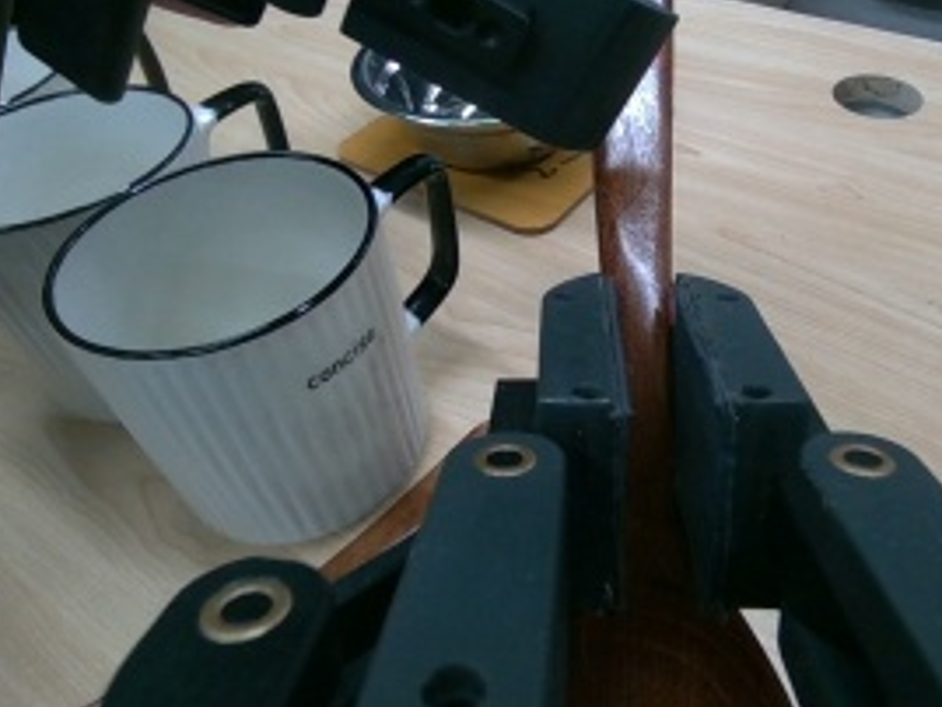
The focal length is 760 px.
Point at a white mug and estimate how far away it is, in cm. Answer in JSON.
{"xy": [246, 372], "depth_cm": 18.6}
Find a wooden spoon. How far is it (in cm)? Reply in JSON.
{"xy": [632, 201], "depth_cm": 9.9}
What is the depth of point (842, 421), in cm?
27.3
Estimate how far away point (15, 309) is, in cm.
24.0
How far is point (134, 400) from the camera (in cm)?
18.9
